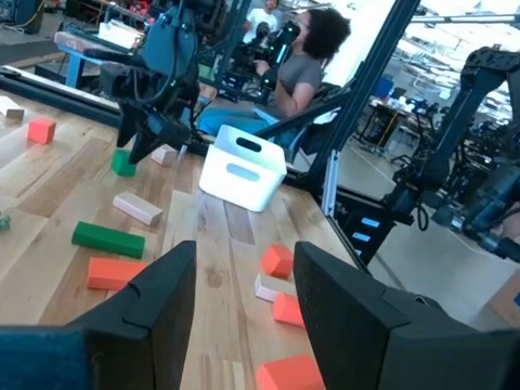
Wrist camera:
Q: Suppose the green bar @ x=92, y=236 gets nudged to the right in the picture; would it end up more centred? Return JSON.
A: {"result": "yes"}
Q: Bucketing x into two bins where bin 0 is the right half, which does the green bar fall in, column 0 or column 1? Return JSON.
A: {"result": "column 1"}
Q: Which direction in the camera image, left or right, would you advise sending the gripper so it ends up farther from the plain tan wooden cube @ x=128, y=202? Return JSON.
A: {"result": "right"}
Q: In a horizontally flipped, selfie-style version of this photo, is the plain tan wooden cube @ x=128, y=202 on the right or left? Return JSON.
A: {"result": "right"}
